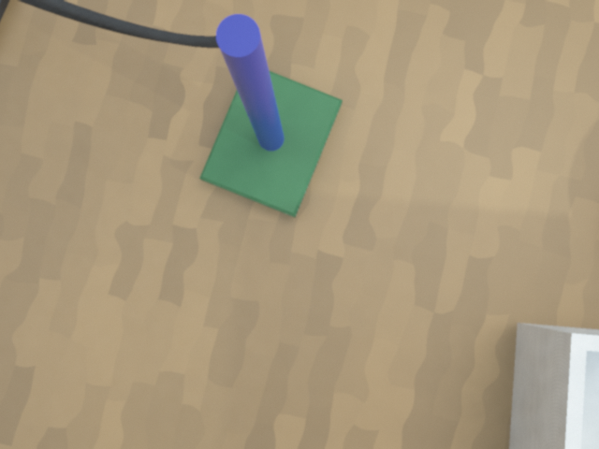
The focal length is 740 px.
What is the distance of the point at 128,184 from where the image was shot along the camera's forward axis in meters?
0.566

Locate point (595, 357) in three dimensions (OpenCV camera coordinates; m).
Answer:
(0.220, 0.099, 0.544)

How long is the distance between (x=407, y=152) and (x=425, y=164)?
16 mm

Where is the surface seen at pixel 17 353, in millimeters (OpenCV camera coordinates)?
(-208, 95, 558)

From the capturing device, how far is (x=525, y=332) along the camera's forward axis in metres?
0.527

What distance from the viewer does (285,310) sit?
0.556 m

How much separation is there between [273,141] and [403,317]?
6.42 inches

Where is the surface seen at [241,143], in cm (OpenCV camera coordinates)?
(-4.2, -6.0, 55.2)

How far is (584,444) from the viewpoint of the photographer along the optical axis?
0.540m

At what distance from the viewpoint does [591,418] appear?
0.541 meters

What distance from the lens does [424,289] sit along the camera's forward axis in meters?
0.555

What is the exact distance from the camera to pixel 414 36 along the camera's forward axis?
57.0cm

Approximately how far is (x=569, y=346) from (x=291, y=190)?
8.80 inches

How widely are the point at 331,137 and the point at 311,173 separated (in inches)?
1.44

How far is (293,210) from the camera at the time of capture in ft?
1.793

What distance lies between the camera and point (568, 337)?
0.436 m
